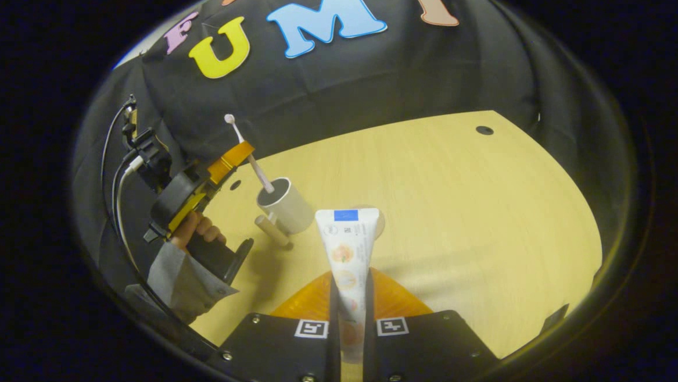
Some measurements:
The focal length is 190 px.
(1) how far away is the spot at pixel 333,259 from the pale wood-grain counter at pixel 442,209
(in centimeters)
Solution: Around 25.8 centimeters
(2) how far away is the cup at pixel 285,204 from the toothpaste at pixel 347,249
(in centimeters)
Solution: Around 22.1 centimeters
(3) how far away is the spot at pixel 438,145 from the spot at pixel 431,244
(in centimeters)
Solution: Around 30.3 centimeters
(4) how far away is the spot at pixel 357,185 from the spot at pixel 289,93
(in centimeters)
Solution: Around 45.3 centimeters
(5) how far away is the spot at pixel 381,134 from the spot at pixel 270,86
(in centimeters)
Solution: Around 44.1 centimeters
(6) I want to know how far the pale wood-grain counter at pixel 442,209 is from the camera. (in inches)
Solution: Around 11.4 inches
